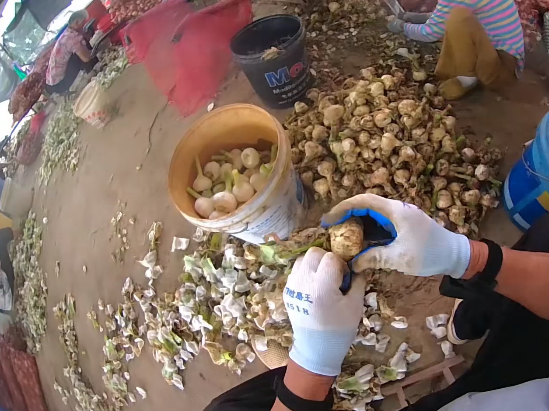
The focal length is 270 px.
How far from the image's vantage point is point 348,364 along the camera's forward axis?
695 millimetres

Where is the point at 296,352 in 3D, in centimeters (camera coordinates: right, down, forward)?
(1.6, 17.1, 28.3)

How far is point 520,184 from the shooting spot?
1.885ft

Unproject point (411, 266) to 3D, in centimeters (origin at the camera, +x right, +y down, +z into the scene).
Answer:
(14.0, 6.6, 25.1)

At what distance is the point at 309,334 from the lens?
0.858 ft

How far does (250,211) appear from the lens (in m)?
0.569

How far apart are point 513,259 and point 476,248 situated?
0.174 ft

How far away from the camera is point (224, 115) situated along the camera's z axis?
72.4cm

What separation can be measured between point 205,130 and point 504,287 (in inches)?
29.82

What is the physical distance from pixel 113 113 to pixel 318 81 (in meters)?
1.587

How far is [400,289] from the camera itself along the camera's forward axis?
73.4 centimetres

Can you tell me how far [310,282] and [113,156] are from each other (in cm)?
164.3

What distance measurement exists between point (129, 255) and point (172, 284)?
1.047ft

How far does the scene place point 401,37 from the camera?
1.128m

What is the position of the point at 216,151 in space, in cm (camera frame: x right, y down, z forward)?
(-18.3, -16.0, 80.5)

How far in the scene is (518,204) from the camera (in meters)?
0.608

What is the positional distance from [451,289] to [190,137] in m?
0.692

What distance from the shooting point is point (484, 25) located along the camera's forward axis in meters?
0.633
